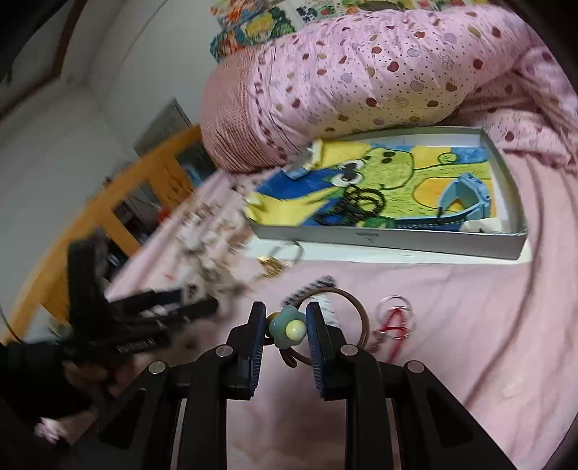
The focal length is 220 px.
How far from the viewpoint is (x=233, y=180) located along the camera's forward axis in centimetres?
57.3

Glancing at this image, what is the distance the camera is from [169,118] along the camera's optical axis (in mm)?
1281

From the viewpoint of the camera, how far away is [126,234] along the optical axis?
46.7 cm

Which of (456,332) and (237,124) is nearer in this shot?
(456,332)

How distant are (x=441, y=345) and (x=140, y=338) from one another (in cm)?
22.9

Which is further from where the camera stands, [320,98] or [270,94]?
[270,94]

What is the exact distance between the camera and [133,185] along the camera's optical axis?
0.48 m

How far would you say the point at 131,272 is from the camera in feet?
1.37

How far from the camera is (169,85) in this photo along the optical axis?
3.471 feet

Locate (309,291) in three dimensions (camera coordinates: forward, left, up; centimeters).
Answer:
(21.8, -2.4, -4.0)

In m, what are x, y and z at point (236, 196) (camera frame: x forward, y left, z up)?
(0.505, 0.114, 0.131)

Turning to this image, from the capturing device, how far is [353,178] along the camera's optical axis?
1.067ft

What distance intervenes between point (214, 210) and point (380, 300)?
40.0cm

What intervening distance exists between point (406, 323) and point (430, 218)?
3.87 inches

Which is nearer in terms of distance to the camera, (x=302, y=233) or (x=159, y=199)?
(x=302, y=233)

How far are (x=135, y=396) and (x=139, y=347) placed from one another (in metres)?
0.12

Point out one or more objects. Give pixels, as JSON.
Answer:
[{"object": "brown hair tie", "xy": [356, 307]}]

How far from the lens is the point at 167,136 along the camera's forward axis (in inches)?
56.11
